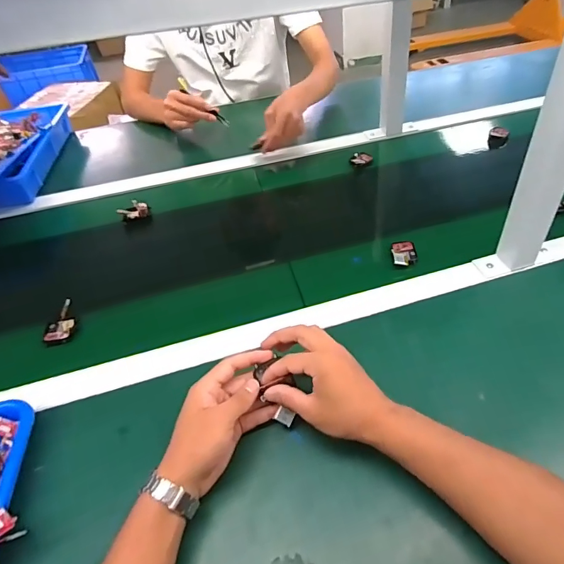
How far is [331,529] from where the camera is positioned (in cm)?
39.7

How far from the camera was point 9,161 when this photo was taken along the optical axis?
0.743 m

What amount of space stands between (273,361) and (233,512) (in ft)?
0.456

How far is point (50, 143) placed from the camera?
877 mm

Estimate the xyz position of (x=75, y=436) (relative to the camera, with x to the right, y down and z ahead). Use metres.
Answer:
(-0.220, 0.164, 0.493)

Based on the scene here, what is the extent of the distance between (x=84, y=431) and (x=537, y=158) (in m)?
0.601

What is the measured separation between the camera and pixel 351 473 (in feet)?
1.378

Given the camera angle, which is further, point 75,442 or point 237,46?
point 237,46

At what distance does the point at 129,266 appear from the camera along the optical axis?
2.632 ft

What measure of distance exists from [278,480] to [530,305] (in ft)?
1.179

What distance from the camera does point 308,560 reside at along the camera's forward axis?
38.5cm

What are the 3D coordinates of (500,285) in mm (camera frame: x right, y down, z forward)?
(289, 3, 518)

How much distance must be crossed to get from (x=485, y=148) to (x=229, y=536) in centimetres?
81.0

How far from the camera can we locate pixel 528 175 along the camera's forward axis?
46.8cm

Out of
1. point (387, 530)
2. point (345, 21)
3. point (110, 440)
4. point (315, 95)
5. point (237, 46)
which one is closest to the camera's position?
point (387, 530)

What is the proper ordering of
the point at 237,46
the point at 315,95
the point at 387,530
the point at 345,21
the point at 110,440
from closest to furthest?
the point at 387,530
the point at 110,440
the point at 315,95
the point at 237,46
the point at 345,21

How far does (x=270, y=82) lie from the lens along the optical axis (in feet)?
3.386

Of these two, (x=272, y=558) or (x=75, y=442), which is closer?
(x=272, y=558)

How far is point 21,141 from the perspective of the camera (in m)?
0.788

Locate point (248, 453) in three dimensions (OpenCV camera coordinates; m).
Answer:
(-0.031, 0.172, 0.447)

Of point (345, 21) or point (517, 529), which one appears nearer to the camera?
point (517, 529)

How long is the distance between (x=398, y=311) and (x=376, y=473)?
204 millimetres

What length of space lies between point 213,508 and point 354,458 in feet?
0.462
